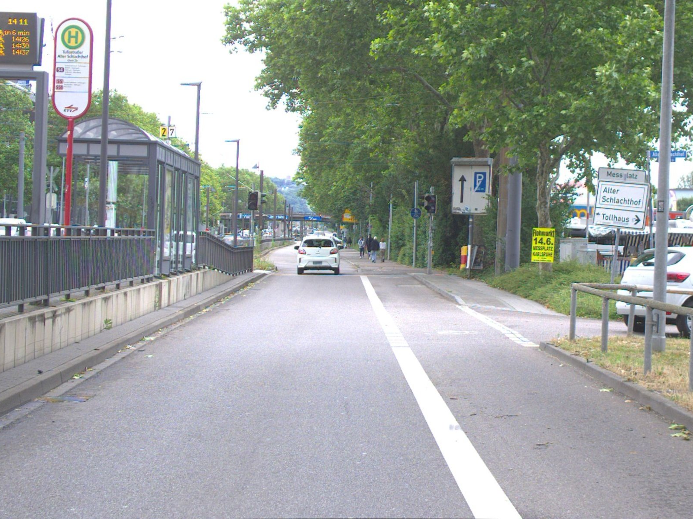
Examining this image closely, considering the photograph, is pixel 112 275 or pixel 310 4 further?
pixel 310 4

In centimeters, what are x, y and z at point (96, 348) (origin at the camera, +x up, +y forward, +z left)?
(-108, 1824, 307)

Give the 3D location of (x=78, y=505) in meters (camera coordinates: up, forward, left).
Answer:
(-1.38, 8.37, 1.51)

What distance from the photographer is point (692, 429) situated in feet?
38.7

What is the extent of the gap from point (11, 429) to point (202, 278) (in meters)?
20.7

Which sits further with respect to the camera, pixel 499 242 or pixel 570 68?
pixel 499 242

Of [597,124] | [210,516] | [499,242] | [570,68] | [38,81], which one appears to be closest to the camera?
[210,516]

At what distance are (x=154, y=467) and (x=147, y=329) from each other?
12372 mm

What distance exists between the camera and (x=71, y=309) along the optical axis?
17543mm

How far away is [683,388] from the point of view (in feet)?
45.7

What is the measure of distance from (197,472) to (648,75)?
28.2m

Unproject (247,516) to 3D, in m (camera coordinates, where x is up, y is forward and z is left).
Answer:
(-1.39, 8.08, 0.54)

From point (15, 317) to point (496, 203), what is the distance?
125ft

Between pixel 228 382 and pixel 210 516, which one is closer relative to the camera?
pixel 210 516

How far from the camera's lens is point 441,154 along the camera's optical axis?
6814 centimetres

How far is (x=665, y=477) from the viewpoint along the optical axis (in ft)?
31.1

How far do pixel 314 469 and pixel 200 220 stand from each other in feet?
77.5

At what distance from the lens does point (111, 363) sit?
17.5 metres

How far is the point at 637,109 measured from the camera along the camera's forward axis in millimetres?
34744

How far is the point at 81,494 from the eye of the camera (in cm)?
869

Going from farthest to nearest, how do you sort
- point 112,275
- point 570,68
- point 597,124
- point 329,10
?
1. point 329,10
2. point 570,68
3. point 597,124
4. point 112,275

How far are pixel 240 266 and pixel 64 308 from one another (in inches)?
1088

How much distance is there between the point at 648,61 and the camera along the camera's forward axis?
3469 centimetres
